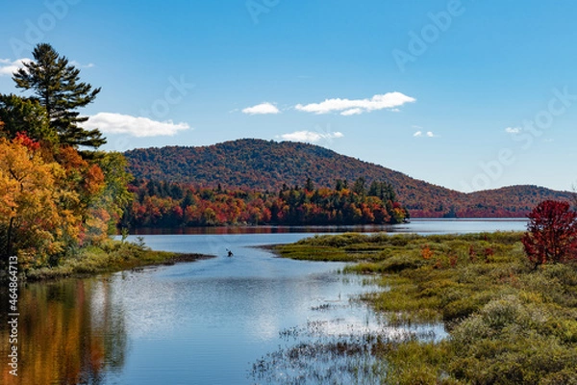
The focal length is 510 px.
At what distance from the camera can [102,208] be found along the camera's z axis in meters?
79.8

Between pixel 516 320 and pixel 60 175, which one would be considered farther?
pixel 60 175

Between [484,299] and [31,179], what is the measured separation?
47413 millimetres

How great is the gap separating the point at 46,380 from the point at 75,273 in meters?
45.3

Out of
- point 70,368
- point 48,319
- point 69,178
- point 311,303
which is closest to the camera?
point 70,368

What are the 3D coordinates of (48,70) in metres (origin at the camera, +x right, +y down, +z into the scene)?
(-37.40, -18.96, 79.81)

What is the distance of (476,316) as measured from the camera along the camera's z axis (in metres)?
28.9

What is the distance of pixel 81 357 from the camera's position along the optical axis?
2697 cm

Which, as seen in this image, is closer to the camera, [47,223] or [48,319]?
[48,319]

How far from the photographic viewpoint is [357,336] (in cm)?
3080

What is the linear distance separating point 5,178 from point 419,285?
4240 centimetres

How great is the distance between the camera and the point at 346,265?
3029 inches

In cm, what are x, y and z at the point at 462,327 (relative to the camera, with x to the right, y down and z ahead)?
(935, 728, 2759)

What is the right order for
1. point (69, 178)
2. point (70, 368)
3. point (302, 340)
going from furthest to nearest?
point (69, 178)
point (302, 340)
point (70, 368)

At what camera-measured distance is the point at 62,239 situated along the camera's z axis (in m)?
64.9

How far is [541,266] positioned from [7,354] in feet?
126

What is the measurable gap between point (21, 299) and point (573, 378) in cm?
4307

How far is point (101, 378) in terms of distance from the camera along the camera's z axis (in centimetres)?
2369

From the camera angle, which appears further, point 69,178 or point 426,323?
point 69,178

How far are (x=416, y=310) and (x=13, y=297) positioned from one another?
112 ft

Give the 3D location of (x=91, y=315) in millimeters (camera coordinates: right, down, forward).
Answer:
(-14896, 9287, 38781)

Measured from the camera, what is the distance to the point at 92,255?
7238 centimetres

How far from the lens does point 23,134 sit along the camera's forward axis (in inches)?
2522
